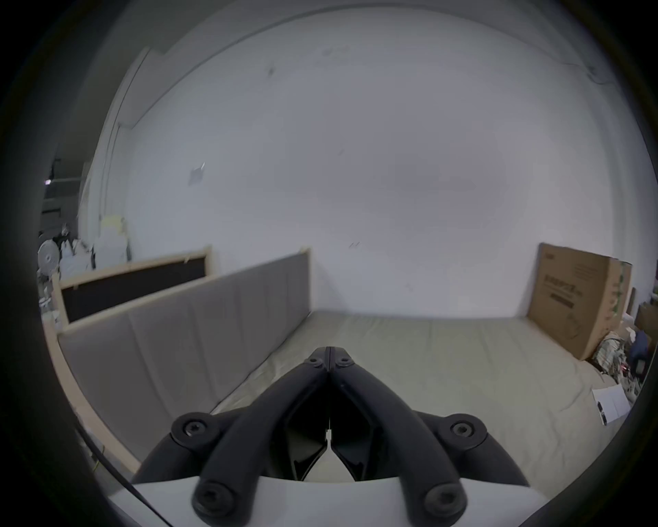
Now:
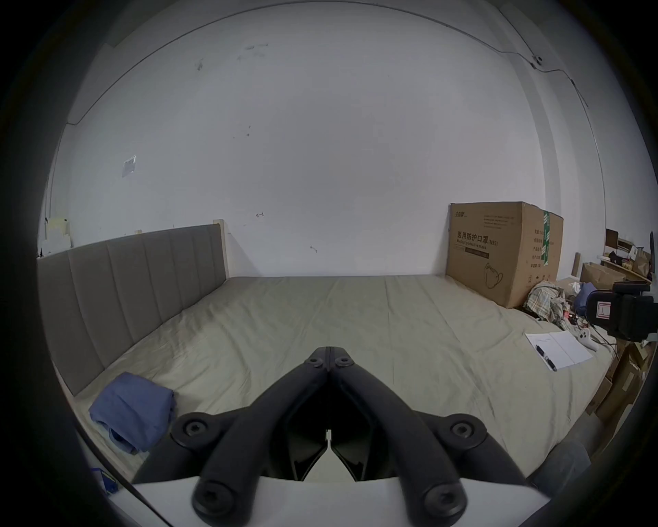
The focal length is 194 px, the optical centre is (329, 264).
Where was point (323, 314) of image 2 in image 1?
[432, 372]
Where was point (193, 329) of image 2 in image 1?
hidden
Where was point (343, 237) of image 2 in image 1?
[439, 277]
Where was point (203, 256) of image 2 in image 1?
[292, 290]
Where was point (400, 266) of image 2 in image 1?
[489, 309]
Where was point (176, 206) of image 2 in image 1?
[253, 225]
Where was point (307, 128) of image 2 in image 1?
[405, 153]
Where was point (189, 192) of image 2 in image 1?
[269, 213]
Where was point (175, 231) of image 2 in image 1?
[267, 266]
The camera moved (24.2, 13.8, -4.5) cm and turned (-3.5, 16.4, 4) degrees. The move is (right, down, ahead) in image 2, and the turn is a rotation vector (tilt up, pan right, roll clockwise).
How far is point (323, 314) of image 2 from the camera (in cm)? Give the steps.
Match in image 1: (432, 372)
Lens distortion: too large to triangulate
Depth: about 71.6 cm
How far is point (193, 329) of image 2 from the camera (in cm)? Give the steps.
Match in image 1: hidden, so can't triangulate
Depth: about 55.2 cm
